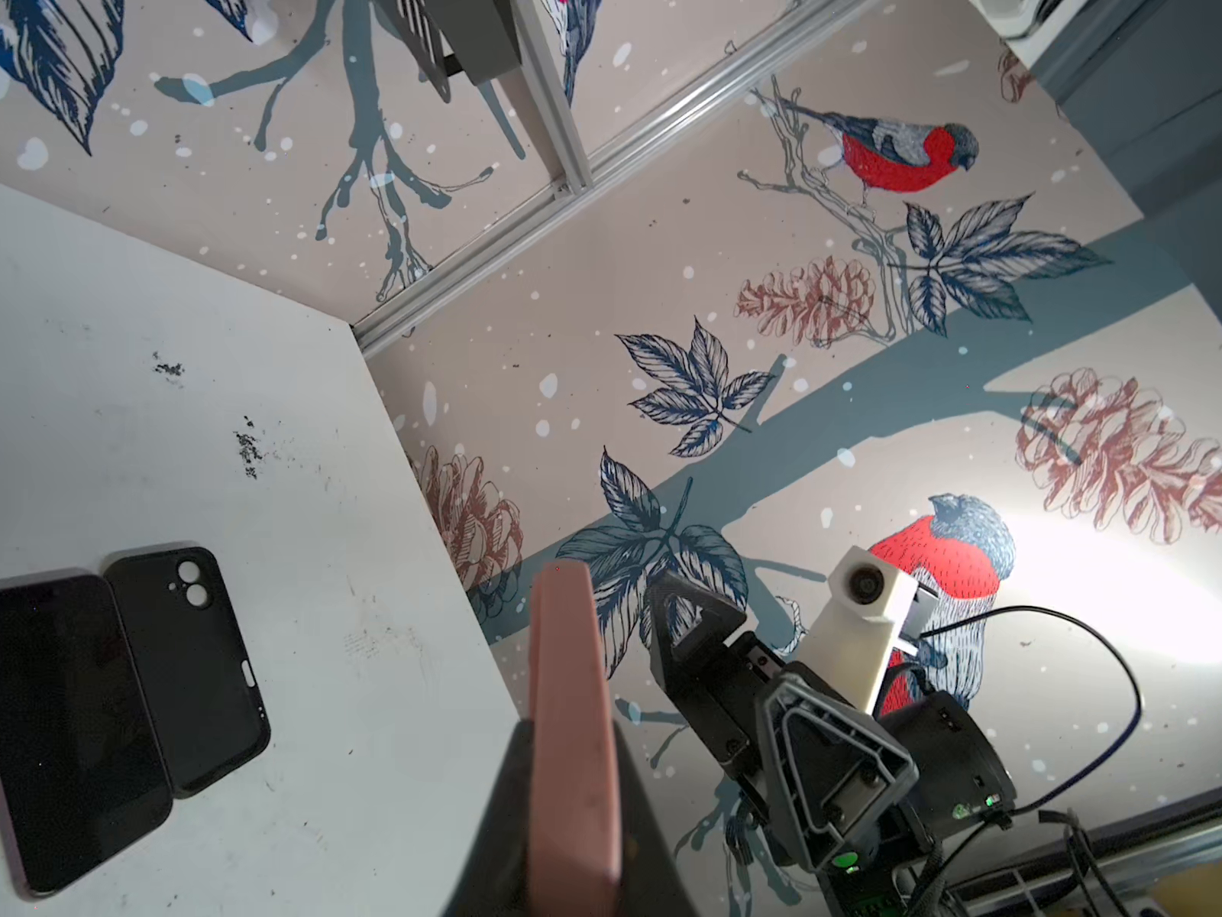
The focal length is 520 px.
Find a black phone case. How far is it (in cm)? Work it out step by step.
Position in the image: (192, 660)
Edges: (156, 553), (227, 772)
Size in the image = √((227 − 156)² + (772 − 553)²) = 230 px
Actual size ≈ 15.1 cm
Distance = focal length × actual size / size in the image = 520 × 15.1 / 230 = 34.1 cm
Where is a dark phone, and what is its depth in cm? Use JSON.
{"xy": [79, 766], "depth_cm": 28.0}
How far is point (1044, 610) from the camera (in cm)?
61.4
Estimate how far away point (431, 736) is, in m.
0.55
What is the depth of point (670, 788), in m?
0.73
